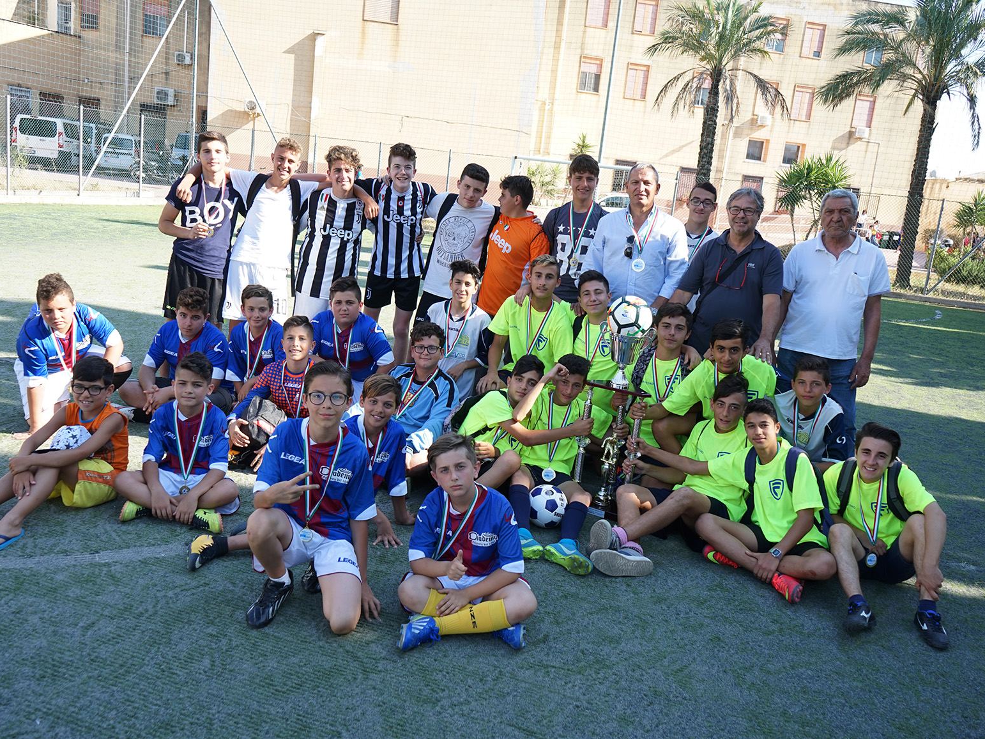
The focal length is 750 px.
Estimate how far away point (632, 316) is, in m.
4.453
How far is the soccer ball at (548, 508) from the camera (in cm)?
406.6
